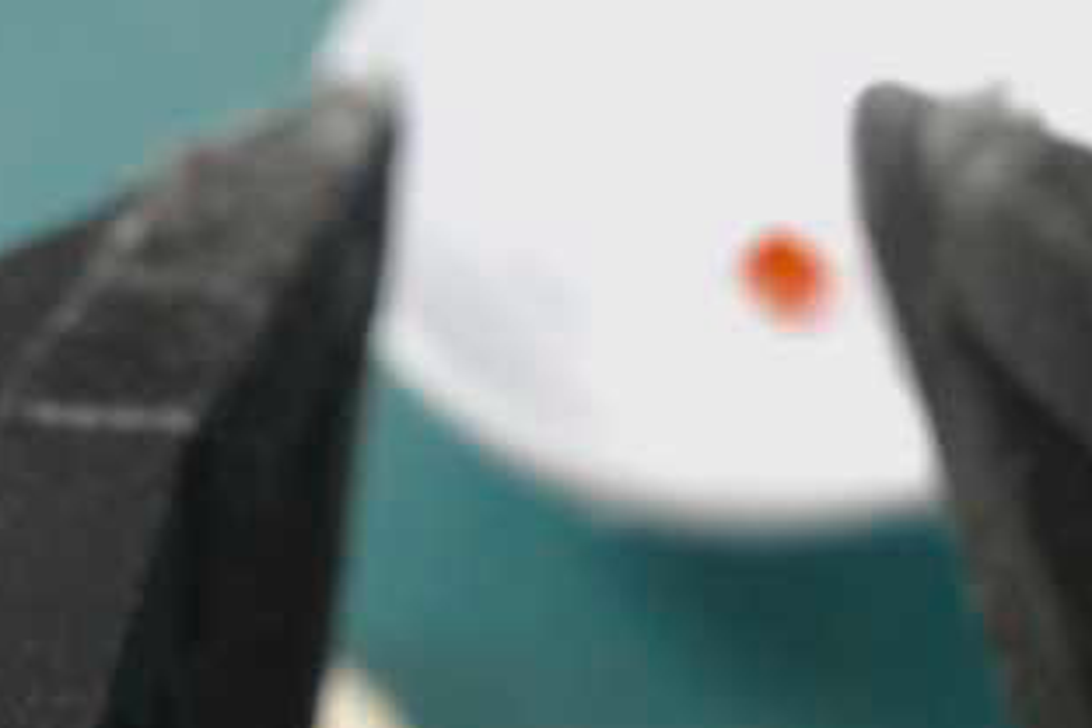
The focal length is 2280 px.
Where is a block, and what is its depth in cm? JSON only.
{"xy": [785, 271], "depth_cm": 41.7}
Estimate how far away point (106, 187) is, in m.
0.48
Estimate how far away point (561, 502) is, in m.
0.41
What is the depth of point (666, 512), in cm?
35.3
